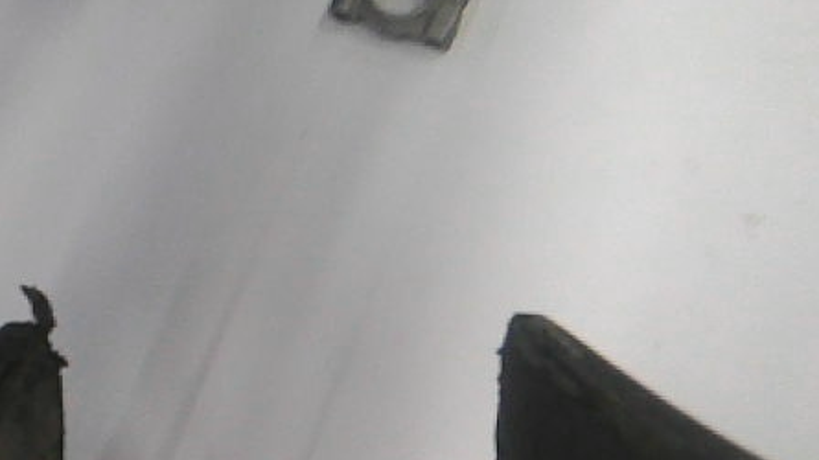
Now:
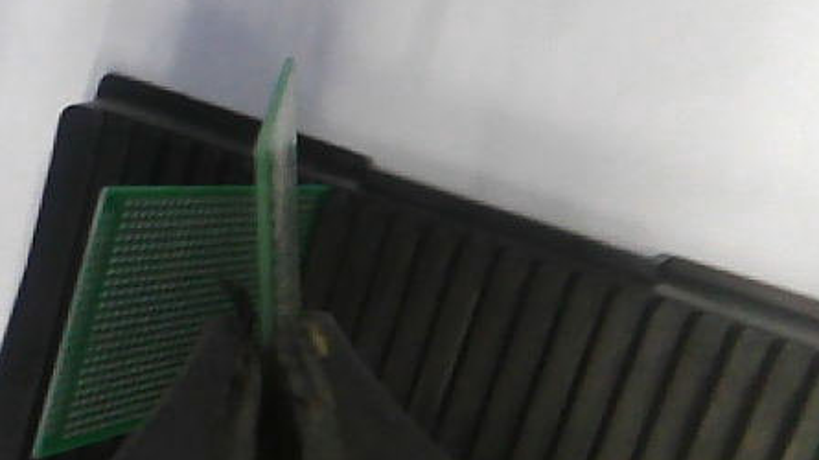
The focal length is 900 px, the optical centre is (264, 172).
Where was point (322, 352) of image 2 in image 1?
on the gripper
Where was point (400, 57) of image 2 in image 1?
[149, 455]
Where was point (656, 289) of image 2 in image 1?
out of view
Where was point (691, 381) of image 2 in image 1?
out of view
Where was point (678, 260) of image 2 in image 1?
out of view
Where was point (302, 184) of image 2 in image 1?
out of view
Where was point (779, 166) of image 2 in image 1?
out of view
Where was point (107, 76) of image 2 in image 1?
out of view
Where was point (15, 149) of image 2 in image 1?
out of view
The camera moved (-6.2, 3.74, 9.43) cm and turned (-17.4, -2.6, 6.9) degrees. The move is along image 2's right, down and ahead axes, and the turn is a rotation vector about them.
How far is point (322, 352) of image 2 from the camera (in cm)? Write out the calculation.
Match in image 1: it moves with the camera, so can't triangulate
Depth by eye ~ 11.0 cm
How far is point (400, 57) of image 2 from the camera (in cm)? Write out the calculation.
Match in image 1: (149, 455)
Lens distortion: small
Without the rotation = (149, 455) rotated by (17.4, 2.6, -6.9) degrees = (212, 182)
Disparity in x = 212 - 400 = -188 px
Pixels from centre = 212 - 264 = -52 px
Depth = (focal length * move right - pixels from centre * move ahead) / disparity = (900 * (-6.2) - (-52) * 9.43) / (-188) = (-5580 - (-490.36)) / (-188) = -5089.64 / (-188) = 27.1 cm
